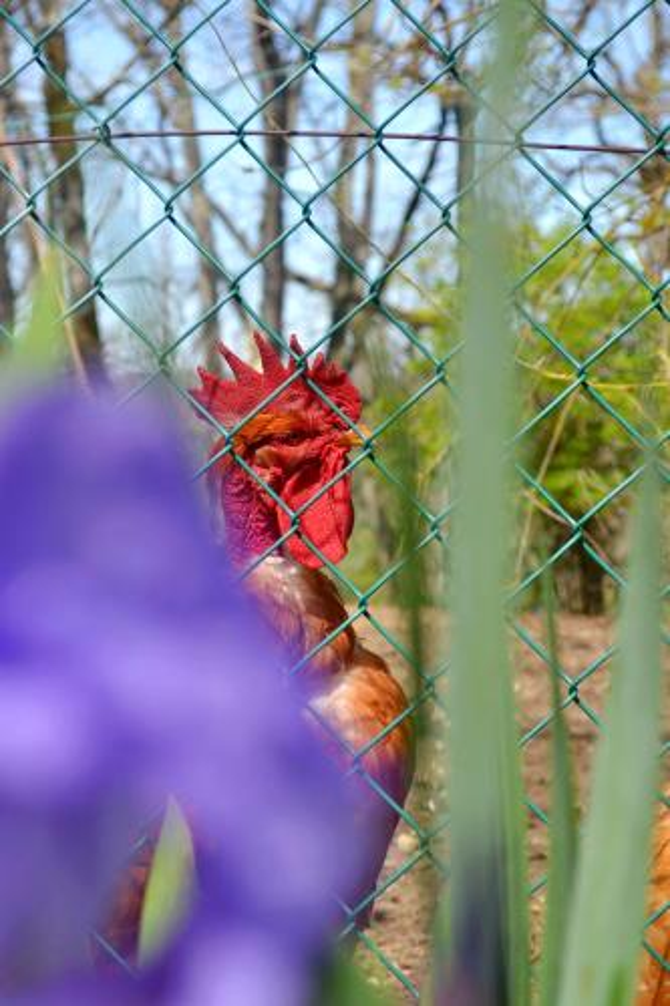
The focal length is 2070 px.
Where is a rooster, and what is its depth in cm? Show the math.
Position in the image: (298, 594)
Endpoints: (292, 341), (359, 926)
Apparent span = √((359 - 292)² + (926 - 341)²) = 589 px
True span ≈ 31.0 cm
Distance from the camera = focal length × true span / apparent span = 2070 × 31.0 / 589 = 108.9 cm
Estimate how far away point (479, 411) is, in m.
0.462
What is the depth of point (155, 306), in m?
0.473
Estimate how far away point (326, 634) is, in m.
1.074
